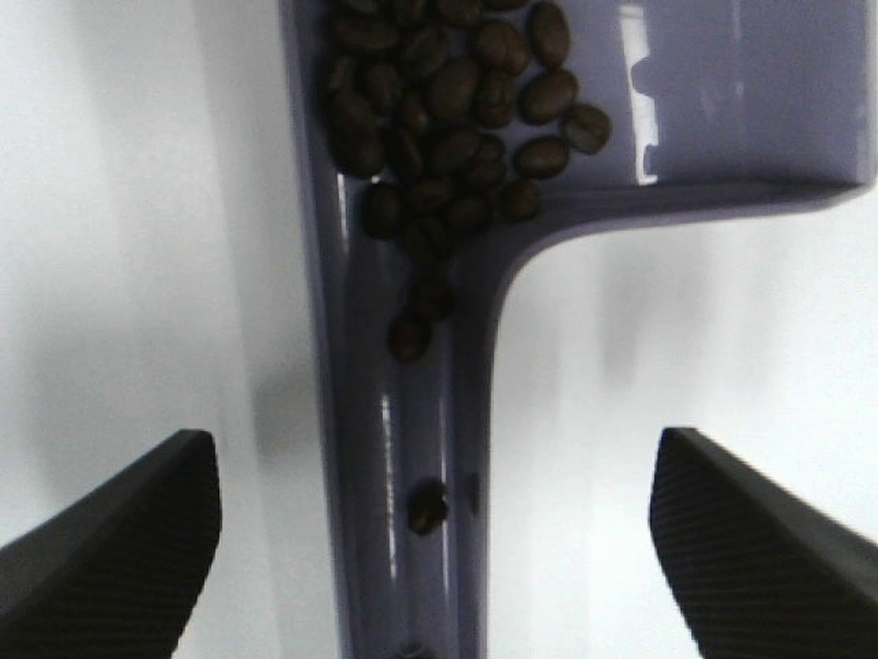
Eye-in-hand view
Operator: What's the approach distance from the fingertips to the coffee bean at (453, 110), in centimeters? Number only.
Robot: 3.8
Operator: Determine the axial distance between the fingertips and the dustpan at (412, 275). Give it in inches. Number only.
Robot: 1.4
